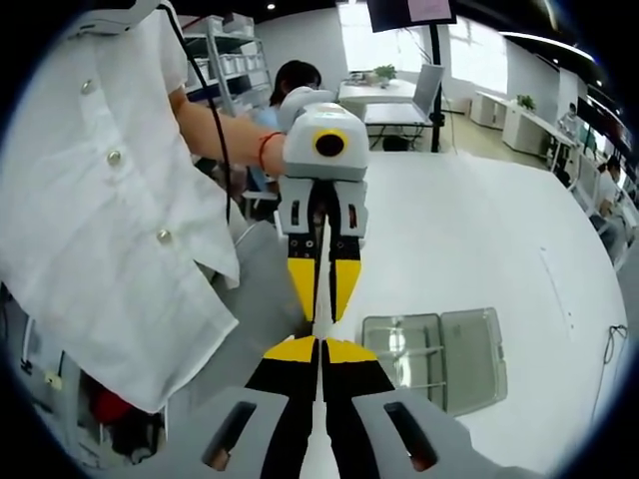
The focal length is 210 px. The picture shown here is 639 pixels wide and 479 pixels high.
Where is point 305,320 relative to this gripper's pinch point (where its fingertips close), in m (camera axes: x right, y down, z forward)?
(-0.030, 0.072, 0.225)

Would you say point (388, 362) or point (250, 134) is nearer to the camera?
point (250, 134)

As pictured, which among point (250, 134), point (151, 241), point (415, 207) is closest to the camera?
point (151, 241)

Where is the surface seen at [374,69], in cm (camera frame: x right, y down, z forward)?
(80.3, -256.0, 222.6)

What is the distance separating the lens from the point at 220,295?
240 millimetres

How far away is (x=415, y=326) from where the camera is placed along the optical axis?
300mm

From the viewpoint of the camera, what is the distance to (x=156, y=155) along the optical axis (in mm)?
142

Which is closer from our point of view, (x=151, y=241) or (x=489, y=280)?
(x=151, y=241)

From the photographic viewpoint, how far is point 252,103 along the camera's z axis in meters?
2.334

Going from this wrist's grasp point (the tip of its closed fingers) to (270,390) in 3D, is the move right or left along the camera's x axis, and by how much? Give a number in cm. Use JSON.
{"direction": "left", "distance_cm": 2.1}

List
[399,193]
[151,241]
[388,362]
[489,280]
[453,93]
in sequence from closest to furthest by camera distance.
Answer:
1. [151,241]
2. [388,362]
3. [489,280]
4. [399,193]
5. [453,93]

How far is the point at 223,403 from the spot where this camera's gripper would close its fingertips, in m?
0.087

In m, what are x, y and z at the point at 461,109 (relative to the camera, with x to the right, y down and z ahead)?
(3.228, -3.075, 3.255)

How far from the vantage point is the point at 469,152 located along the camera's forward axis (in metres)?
2.135

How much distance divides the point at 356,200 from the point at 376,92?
7.761 ft

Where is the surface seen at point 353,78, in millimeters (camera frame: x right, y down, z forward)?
(558, -2733, 2660)

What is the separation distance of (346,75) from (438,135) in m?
3.868

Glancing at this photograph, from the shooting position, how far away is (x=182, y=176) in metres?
0.175

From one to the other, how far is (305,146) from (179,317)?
19.3 cm

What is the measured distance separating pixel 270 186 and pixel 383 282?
75.5 centimetres

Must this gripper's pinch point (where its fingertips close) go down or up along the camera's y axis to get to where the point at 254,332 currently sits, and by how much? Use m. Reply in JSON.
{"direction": "down", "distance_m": 0.062}

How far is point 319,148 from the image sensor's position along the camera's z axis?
0.157m

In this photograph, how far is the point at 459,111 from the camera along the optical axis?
331.3cm

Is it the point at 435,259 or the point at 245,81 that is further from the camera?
the point at 245,81

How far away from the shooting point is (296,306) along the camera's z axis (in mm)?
347

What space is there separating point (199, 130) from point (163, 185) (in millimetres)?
149

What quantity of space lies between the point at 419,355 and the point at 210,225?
0.341 metres
